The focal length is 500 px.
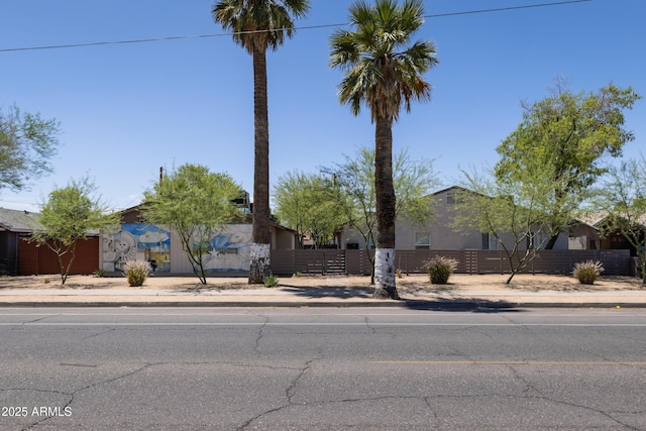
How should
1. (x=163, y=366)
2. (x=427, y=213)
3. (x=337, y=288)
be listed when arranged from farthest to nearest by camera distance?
(x=427, y=213) → (x=337, y=288) → (x=163, y=366)

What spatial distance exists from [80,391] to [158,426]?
1.60m

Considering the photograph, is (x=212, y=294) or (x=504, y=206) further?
(x=504, y=206)

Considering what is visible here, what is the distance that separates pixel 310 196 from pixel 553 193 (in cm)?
1058

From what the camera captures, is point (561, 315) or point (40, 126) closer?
point (561, 315)

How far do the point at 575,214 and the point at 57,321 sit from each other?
20.1m

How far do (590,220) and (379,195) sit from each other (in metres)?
17.3

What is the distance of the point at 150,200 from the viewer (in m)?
20.1

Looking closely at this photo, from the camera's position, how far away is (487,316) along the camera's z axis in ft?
39.6

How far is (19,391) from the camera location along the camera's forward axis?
559cm

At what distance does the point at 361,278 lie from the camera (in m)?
23.3

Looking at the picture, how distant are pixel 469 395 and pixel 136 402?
11.8ft

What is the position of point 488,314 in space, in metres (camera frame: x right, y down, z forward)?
(4.12, 2.47, 12.53)

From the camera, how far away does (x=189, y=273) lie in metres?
25.0

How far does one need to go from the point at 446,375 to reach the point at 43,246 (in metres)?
27.5

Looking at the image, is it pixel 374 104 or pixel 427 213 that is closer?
pixel 374 104

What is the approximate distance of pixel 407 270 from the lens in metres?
26.0

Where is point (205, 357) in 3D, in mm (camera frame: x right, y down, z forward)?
(-1703, 2062, 7277)

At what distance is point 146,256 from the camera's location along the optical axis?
2523 cm

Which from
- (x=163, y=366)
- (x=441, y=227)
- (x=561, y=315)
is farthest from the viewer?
(x=441, y=227)

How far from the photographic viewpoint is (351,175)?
66.9 ft

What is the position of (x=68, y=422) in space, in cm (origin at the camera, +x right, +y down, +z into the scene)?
(-239, 194, 470)

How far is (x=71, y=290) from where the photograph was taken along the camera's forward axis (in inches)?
733
